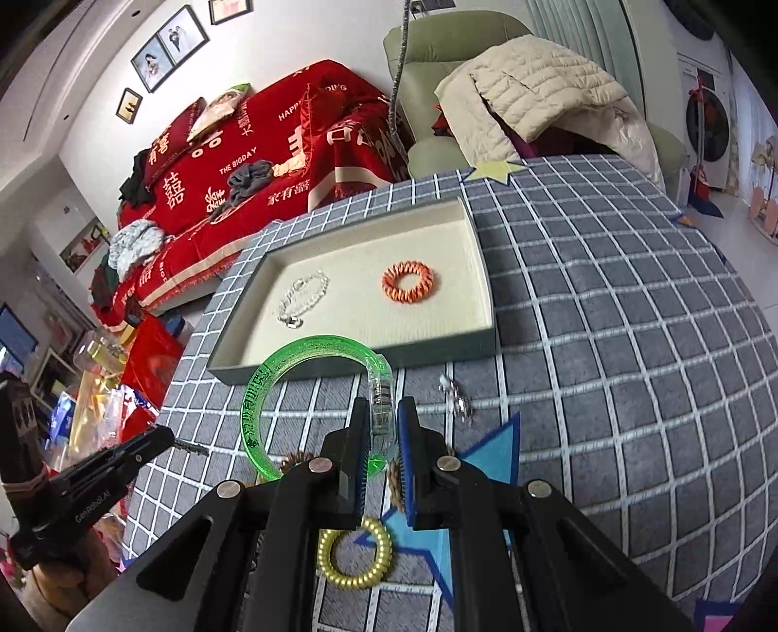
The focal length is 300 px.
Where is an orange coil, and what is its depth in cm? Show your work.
Pixel: (398, 271)
Edges: (381, 281), (433, 281)
Apparent size = 433 − 381 = 52 px
True size ≈ 5.2 cm
Distance from the camera = focal length × true size ÷ apparent size = 300 × 5.2 ÷ 52 = 30.0 cm
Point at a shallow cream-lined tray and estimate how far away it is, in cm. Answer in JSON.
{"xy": [444, 341], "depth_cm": 20.9}
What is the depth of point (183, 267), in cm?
133.2
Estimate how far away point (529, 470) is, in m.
0.158
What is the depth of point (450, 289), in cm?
27.8
